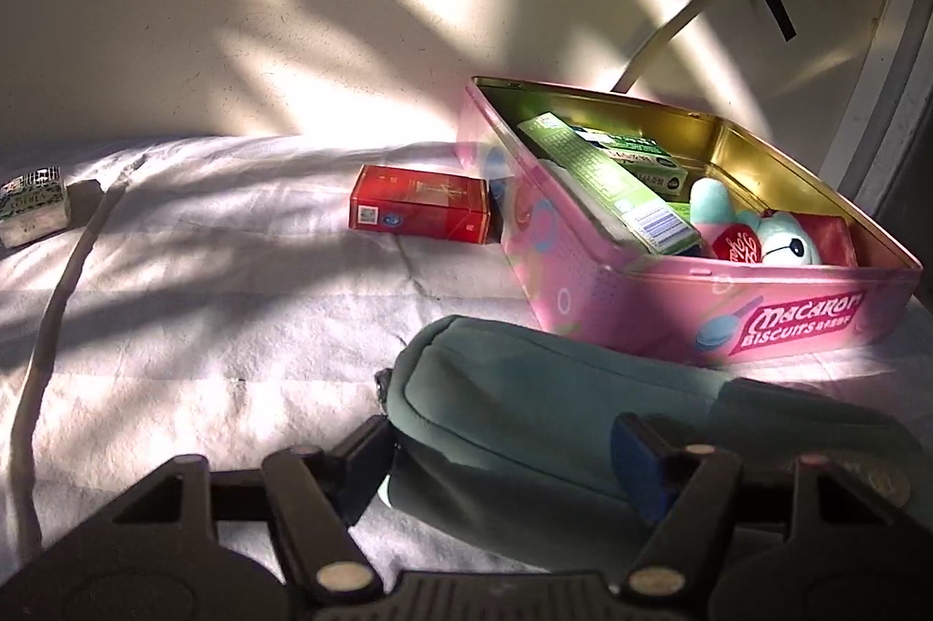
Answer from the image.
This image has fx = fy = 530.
> Which has the lower depth value, the white wrinkled sheet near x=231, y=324 or the green-and-white box near x=617, y=191? Return JSON.
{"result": "white wrinkled sheet"}
> Please determine how far apart the green-and-white box near x=617, y=191 and the white wrinkled sheet near x=231, y=324 are. Measure in centimeters. Return JSON.
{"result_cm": 24.1}
> Whats the length of the red box near x=393, y=200
Measure in centimeters. Return JSON.
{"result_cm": 8.9}
